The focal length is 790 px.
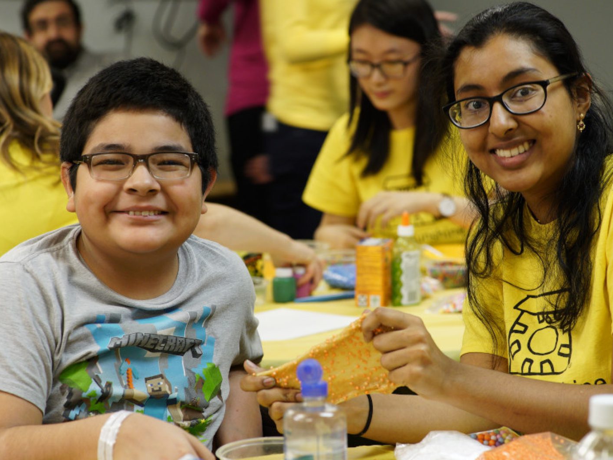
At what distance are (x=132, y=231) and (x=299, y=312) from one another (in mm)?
1064

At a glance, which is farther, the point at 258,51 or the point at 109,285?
the point at 258,51

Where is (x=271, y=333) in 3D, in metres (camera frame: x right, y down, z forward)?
(-0.10, 0.29, 2.21)

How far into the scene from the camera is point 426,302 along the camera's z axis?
2.52 m

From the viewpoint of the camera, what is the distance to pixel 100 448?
1.21 meters

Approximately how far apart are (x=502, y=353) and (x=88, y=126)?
3.12 ft

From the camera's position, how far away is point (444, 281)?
271cm

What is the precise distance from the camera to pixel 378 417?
149 centimetres

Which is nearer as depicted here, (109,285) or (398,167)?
(109,285)

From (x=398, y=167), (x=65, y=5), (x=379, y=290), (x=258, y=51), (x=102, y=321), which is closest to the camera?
(x=102, y=321)

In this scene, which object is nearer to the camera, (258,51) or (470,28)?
(470,28)

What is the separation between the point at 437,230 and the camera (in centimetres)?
309

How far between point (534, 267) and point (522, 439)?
455mm

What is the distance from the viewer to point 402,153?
3.30m

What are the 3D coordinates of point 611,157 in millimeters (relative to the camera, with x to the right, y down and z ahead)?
(592, -142, 1533)

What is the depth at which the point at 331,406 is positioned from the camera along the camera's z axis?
118cm

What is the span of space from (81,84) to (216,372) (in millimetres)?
690

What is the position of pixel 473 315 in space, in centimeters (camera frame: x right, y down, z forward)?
(36, 18, 170)

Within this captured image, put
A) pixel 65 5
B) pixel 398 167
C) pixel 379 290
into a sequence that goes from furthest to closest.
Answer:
pixel 65 5
pixel 398 167
pixel 379 290

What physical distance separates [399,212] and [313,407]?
1.90 meters

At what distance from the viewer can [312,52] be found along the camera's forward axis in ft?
12.3

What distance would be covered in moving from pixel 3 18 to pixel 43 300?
4532mm

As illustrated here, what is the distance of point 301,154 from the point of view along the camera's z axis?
154 inches
